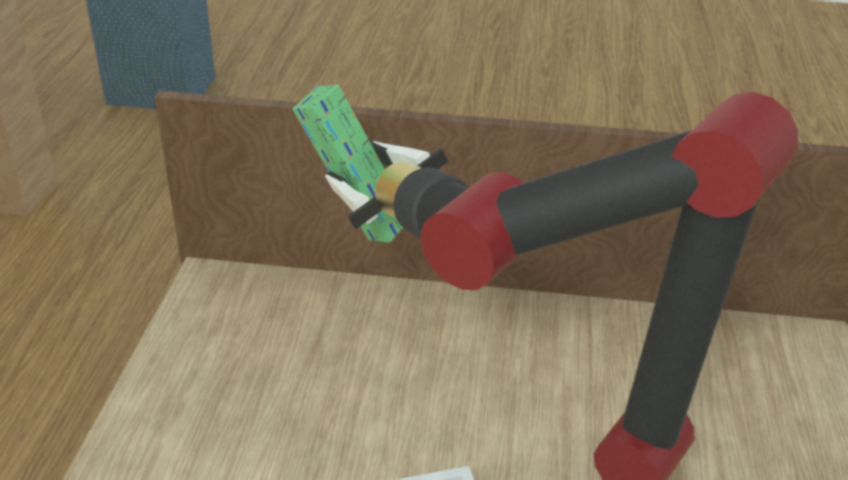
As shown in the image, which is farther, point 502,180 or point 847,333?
point 847,333

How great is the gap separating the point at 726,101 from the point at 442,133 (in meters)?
0.60

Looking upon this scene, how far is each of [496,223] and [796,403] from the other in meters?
0.71

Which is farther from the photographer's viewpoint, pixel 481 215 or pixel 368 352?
pixel 368 352

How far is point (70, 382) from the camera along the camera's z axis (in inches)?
105.17

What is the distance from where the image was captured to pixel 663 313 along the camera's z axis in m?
0.93

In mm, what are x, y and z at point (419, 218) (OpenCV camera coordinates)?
(-4, -21, 948)

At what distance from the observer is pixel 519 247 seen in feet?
2.88

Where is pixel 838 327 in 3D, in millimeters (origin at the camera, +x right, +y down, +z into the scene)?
(623, 131, 1488)

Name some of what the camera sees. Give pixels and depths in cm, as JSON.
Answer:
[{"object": "box", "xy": [345, 150], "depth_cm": 110.2}]

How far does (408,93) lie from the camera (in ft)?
13.34

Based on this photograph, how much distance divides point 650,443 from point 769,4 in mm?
4375

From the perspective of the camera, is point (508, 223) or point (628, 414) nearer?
point (508, 223)

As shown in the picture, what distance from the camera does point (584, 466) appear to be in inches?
49.56

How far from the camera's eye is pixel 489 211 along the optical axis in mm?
868

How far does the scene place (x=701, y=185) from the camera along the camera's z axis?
82.3cm

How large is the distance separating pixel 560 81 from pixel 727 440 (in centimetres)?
303.2

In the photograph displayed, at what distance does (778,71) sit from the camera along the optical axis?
4.29 m
